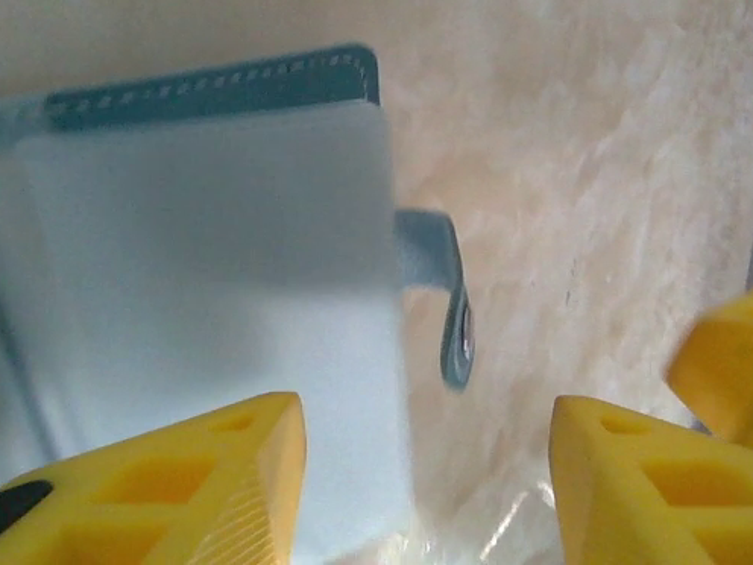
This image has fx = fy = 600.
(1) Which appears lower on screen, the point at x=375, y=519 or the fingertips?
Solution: The point at x=375, y=519
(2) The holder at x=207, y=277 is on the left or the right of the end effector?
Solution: Left
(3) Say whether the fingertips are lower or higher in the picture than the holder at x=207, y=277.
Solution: Lower
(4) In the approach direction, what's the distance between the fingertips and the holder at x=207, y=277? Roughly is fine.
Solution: Approximately 2 cm
